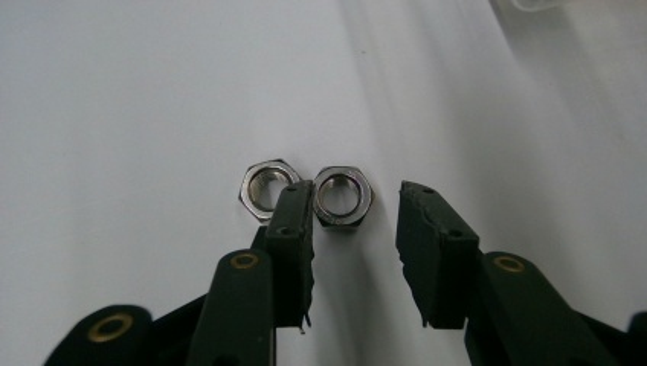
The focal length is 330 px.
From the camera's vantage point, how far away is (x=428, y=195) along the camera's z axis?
86 millimetres

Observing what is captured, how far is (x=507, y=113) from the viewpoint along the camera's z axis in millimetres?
132

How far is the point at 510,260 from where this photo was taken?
0.218 ft

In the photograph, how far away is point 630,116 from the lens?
0.131 m

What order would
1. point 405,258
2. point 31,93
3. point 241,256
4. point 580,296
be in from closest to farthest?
1. point 241,256
2. point 405,258
3. point 580,296
4. point 31,93

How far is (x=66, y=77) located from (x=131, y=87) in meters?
0.030

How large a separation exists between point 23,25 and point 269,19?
4.38 inches

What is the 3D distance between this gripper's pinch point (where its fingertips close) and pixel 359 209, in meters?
0.006

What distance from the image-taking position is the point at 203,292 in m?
0.116

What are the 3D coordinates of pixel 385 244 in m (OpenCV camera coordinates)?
(0.022, 0.022, 0.119)

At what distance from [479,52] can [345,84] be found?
0.059 metres

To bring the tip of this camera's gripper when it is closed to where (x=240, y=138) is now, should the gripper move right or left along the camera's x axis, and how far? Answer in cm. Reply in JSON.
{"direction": "left", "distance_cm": 4.2}

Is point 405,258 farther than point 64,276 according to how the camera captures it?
No

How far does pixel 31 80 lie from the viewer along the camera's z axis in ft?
0.464

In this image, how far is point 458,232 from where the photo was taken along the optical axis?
70 millimetres

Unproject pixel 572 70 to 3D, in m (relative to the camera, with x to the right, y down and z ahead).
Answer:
(0.104, -0.047, 0.137)

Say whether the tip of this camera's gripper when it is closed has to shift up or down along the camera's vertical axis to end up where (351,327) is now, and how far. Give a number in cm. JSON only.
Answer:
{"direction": "down", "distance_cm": 4.2}

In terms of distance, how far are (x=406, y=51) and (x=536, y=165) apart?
0.069m

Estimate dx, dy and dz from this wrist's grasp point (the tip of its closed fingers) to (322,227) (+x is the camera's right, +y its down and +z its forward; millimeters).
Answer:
(-9, 10, 9)

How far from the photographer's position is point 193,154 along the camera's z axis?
13.0cm

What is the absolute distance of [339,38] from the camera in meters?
0.144

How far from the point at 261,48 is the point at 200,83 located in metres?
0.030

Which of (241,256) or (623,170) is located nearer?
(241,256)

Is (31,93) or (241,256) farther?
(31,93)

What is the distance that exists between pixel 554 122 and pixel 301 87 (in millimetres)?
102

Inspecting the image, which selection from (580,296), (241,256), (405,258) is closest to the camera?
(241,256)

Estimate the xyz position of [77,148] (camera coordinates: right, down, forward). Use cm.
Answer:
(-9.9, -1.4, 13.2)
